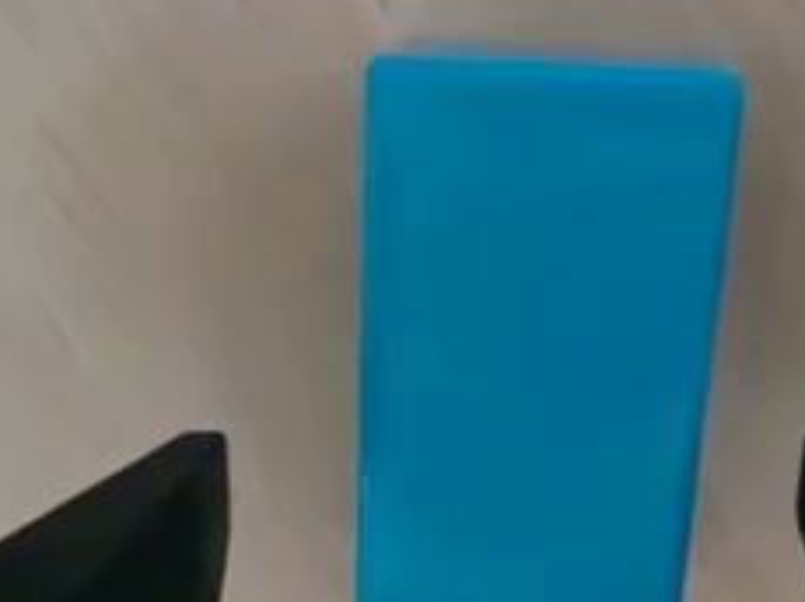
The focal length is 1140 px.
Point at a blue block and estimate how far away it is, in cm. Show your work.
Pixel: (544, 348)
Endpoints: (357, 349), (713, 366)
Apparent size = √((713 − 357)² + (366 − 349)²) = 356 px
True size ≈ 3.3 cm
Distance = focal length × true size / apparent size = 1140 × 3.3 / 356 = 10.6 cm
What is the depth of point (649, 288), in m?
0.10
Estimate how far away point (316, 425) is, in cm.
12.7
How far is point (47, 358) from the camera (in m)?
0.13
